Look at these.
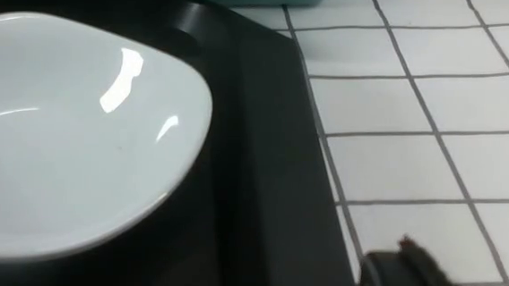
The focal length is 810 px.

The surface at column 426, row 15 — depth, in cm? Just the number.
42.4
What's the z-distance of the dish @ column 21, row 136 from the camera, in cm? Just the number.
32.2
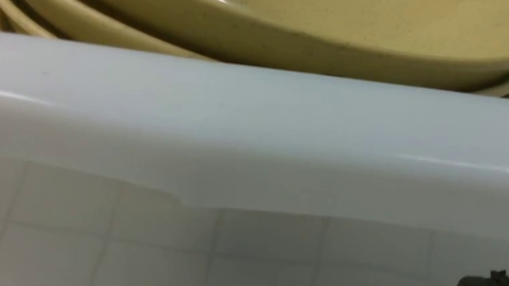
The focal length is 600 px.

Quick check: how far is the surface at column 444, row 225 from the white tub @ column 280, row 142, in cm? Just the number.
3.7
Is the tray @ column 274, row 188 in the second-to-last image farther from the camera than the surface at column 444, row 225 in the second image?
yes
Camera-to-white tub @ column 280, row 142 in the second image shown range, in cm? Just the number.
11.2
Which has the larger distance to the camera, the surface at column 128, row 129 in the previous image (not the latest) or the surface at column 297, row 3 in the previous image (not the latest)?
surface at column 297, row 3 in the previous image (not the latest)
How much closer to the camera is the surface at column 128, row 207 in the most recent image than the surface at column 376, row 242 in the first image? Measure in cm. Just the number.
15.3
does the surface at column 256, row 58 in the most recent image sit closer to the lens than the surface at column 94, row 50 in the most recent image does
no
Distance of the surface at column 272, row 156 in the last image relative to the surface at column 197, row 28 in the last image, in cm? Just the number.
5.4
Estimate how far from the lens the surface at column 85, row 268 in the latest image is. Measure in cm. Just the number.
17.9
